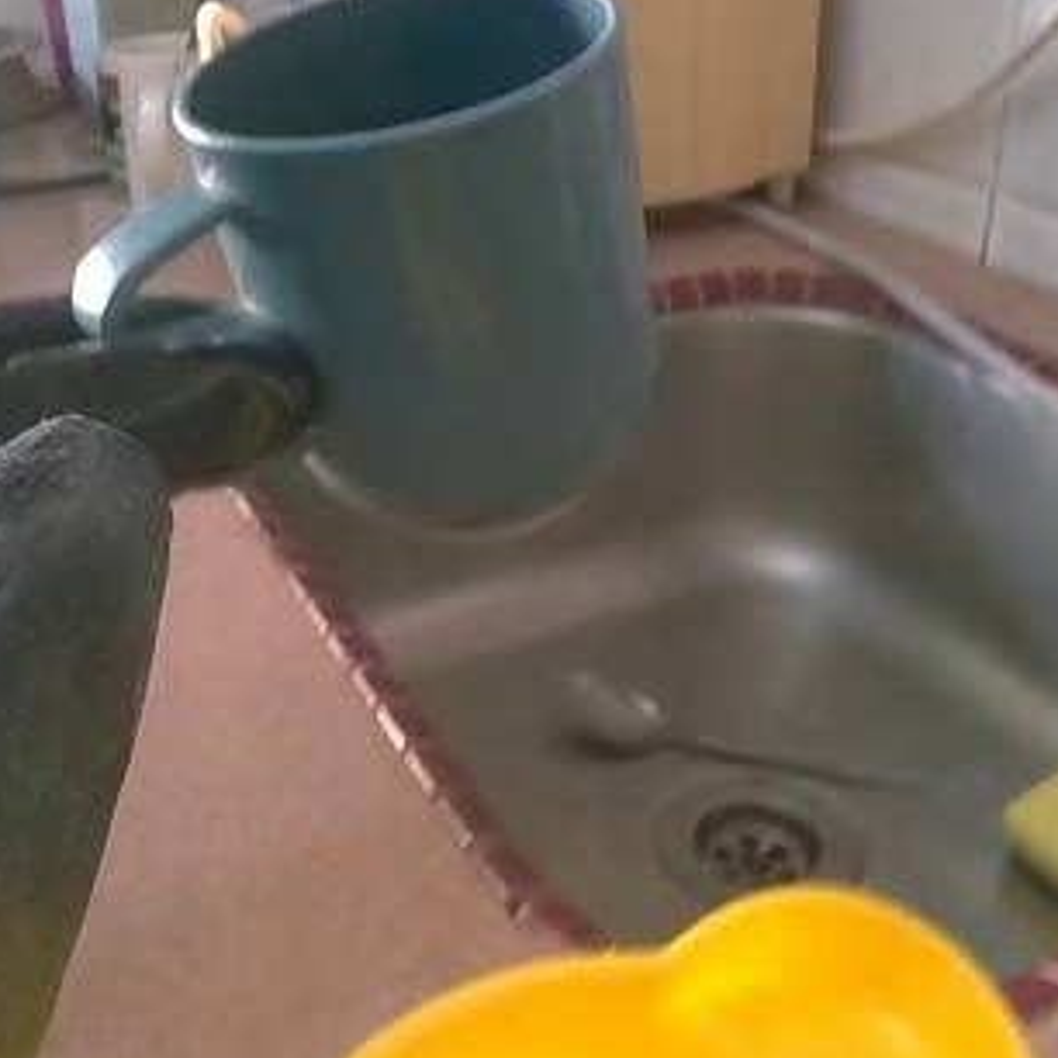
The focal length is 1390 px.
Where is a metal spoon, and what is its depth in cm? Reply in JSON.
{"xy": [620, 724], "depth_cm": 61.4}
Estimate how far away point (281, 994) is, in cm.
28.3
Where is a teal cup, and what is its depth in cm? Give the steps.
Pixel: (413, 164)
Endpoints: (72, 291), (640, 234)
Span in the image = sqrt((640 - 72)^2 + (291 - 234)^2) = 571 px
True span ≈ 10.1 cm
Distance from the camera = focal length * true span / span in the image = 1390 * 10.1 / 571 = 24.6 cm
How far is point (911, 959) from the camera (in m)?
0.20
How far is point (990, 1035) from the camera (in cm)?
19.0
